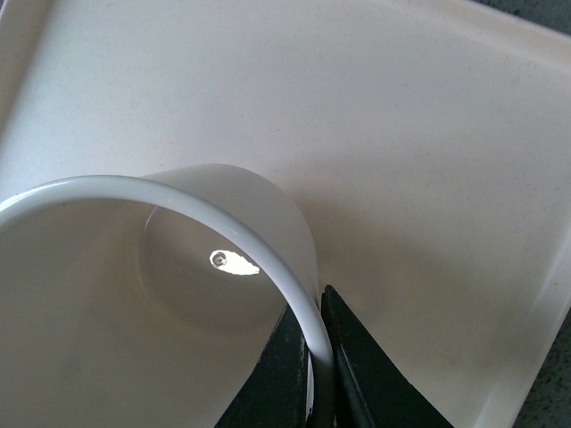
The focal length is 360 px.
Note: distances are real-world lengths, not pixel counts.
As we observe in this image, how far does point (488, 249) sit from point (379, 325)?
0.063 meters

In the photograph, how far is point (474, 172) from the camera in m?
0.167

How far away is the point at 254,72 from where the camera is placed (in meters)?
0.177

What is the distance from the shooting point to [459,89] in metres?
0.167

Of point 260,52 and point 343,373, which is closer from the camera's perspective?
point 343,373

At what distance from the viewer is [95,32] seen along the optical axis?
186mm

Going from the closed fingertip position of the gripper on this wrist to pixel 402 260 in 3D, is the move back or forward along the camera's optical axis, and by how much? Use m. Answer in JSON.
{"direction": "forward", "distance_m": 0.069}

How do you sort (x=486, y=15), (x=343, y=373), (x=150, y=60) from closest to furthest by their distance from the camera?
(x=343, y=373) < (x=486, y=15) < (x=150, y=60)

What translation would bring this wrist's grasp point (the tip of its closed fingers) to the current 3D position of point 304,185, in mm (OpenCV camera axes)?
(1, -38, 74)

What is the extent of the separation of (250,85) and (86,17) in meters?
0.098

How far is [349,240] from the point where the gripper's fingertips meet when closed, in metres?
0.076

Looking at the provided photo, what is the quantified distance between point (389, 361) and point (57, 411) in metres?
0.100

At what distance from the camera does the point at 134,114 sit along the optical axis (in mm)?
183

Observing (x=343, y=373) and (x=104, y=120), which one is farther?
(x=104, y=120)

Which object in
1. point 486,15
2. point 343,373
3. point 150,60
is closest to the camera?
point 343,373

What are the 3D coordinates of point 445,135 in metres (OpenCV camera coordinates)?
(0.076, -0.039, 0.168)

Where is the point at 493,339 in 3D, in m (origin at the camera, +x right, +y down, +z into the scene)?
(0.098, 0.057, 0.165)

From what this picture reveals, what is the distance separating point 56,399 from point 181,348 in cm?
5.2

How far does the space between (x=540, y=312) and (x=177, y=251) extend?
0.560 feet

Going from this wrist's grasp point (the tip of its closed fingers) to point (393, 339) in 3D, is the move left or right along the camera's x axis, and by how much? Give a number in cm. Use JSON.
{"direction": "right", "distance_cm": 4.4}

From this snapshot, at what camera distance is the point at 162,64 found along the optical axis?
18.2 cm

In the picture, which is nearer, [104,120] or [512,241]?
[512,241]

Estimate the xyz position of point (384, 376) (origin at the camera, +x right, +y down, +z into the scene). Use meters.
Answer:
(0.019, 0.030, 0.066)

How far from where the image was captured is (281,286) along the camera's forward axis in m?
0.071

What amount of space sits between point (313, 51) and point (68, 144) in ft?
0.449

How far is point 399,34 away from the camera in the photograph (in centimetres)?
17.0

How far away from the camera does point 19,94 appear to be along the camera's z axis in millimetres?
189
